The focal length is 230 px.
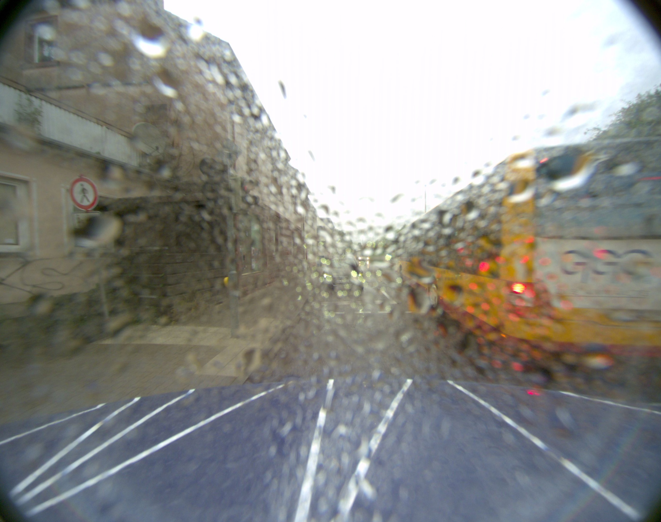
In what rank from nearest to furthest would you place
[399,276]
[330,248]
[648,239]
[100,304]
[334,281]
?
[648,239], [100,304], [334,281], [399,276], [330,248]

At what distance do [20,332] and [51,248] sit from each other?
163 cm

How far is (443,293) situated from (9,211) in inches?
334

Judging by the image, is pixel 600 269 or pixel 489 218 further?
pixel 489 218

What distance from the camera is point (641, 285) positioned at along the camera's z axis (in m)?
2.06

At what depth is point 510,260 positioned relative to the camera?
2.53 metres

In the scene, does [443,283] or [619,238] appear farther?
[443,283]

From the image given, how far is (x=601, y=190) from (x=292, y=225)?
14.5m

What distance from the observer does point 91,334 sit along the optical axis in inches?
197

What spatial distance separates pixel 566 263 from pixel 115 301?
808 centimetres

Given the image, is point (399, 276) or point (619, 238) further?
point (399, 276)

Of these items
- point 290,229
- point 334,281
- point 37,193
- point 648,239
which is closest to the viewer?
point 648,239

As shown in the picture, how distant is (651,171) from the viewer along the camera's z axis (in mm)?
2048

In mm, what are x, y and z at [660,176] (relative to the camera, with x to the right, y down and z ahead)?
(2866, -759, 2025)

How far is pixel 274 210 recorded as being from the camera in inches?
459

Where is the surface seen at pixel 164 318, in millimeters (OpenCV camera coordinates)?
(-3734, 1224, 5178)

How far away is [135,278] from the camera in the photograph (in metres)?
5.31

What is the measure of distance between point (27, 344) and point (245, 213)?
187 inches

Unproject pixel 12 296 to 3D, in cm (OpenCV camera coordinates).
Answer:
(-576, 59, 418)

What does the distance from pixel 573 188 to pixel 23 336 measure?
8524mm

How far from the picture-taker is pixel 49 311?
4.59 meters

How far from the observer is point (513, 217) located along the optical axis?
2.63 meters

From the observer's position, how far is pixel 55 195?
390 cm
